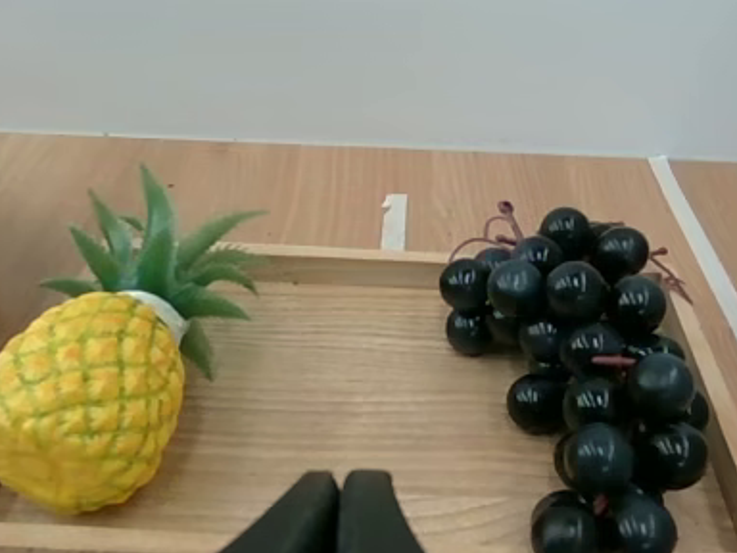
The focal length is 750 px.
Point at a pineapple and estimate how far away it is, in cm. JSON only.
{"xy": [75, 406], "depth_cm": 20.6}
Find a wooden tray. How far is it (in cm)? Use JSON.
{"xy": [340, 379], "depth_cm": 29.3}
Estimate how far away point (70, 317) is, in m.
0.23
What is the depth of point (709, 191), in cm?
44.2
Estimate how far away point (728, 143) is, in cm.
46.7
